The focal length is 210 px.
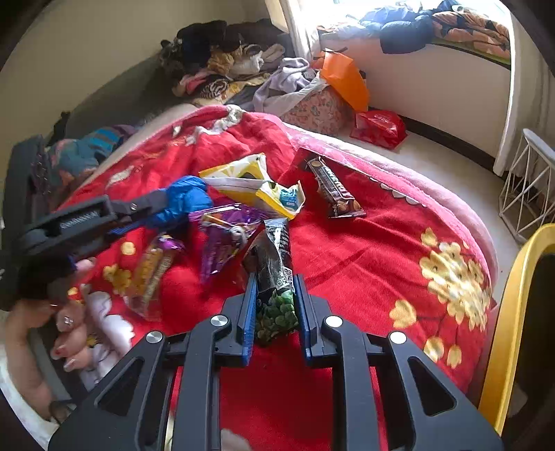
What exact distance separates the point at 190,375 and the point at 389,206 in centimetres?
16.8

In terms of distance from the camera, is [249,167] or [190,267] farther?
[249,167]

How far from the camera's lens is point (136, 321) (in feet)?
0.44

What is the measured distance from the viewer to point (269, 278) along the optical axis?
0.11 m

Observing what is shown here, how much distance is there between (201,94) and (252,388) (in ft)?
5.35

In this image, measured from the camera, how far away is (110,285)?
0.16m

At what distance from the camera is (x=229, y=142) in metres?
0.26

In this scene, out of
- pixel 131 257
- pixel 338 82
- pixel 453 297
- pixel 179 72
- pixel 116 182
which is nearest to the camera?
pixel 453 297

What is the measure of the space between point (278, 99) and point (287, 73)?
0.18 m

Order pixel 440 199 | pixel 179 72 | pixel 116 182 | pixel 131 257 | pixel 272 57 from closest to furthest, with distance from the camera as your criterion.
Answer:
pixel 440 199 → pixel 131 257 → pixel 116 182 → pixel 179 72 → pixel 272 57

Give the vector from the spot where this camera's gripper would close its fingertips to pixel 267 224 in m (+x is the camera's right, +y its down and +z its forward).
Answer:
(-0.007, -0.038, 0.011)

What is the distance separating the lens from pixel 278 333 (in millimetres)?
99

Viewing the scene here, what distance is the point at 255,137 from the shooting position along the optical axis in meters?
0.28

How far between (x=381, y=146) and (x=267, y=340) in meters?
1.25

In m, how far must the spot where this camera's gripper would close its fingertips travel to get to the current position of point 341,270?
0.04

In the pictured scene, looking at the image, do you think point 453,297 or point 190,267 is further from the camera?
point 190,267

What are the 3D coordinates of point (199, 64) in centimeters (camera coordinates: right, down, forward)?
(-53.4, -114.0, 109.2)

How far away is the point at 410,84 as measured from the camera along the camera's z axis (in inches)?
33.96

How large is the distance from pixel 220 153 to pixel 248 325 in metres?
0.22

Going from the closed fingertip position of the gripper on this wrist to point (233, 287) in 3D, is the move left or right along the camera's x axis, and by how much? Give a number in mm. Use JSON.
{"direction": "left", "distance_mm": 29}

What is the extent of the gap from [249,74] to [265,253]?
1.59 metres

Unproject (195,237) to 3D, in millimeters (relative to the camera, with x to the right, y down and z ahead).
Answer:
(-69, 8, 174)

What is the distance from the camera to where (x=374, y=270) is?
0.13 metres

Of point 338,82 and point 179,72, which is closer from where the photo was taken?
point 338,82

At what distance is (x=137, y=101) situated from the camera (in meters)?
1.33

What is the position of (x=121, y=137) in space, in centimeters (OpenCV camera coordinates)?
(-105.3, -61.2, 106.8)

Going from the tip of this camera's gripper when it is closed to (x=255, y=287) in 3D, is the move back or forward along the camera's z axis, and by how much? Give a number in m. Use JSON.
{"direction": "back", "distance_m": 0.026}
